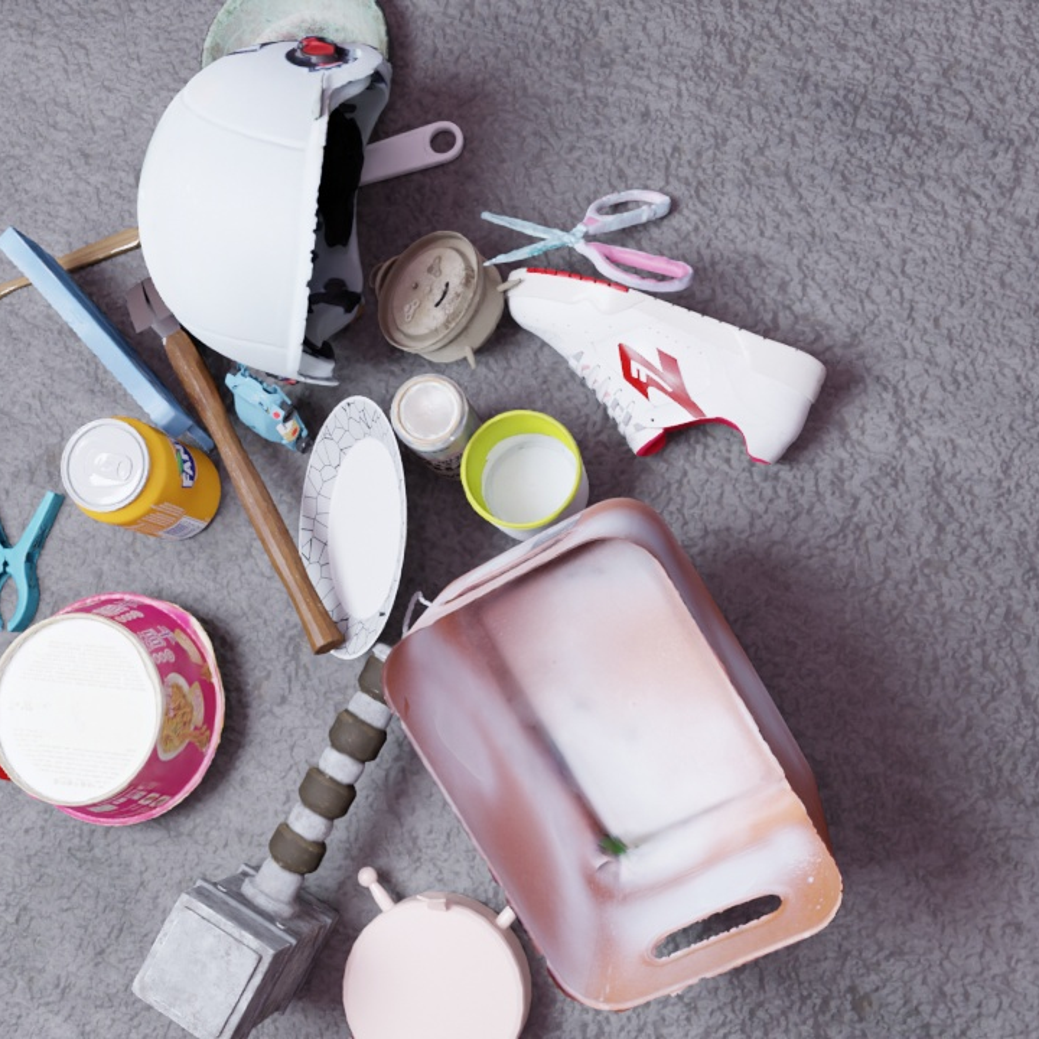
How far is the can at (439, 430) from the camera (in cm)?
95.6
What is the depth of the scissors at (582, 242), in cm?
96.3
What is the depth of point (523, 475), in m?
0.912
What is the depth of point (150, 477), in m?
0.965
